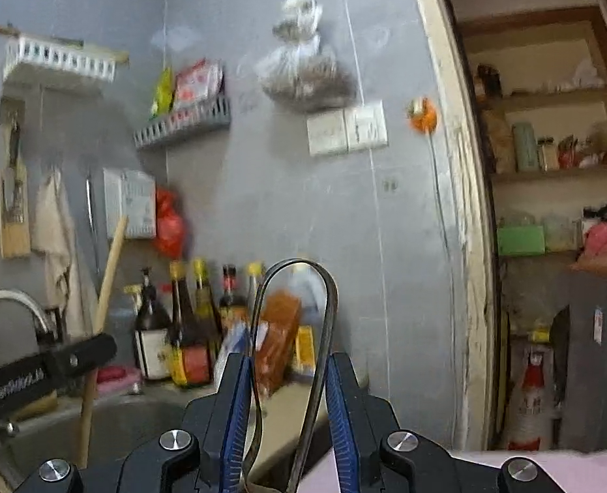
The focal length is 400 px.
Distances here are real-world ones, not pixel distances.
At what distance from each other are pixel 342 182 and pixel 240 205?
0.27 meters

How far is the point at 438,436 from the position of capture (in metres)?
0.73

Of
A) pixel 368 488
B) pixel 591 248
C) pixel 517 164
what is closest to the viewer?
pixel 368 488

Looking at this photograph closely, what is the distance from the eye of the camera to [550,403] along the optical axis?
136.9 centimetres

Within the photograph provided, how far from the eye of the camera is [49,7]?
0.72 metres

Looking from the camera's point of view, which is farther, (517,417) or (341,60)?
(517,417)

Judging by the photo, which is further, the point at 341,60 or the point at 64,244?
the point at 341,60

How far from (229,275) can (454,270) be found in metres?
0.49

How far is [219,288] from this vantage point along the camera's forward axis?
0.98m

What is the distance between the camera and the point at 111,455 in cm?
66.3

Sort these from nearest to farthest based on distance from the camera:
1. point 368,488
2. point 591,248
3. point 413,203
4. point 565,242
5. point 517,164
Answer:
point 368,488
point 413,203
point 591,248
point 565,242
point 517,164

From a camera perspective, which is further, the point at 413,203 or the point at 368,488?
the point at 413,203

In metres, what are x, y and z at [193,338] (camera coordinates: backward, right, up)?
(-0.791, -0.226, -0.188)

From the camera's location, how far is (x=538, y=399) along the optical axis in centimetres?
138.0

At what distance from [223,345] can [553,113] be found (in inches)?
75.58

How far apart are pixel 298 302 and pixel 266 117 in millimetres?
432

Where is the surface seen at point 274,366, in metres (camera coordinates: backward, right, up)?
(-0.738, -0.055, -0.227)

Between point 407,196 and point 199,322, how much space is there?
0.50 meters

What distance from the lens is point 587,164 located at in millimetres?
1569

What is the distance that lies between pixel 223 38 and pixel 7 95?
567mm

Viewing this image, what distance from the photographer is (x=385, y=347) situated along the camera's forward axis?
78.3 cm

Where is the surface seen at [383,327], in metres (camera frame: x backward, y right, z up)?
(-0.782, 0.161, -0.161)

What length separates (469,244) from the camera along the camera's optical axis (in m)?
0.70
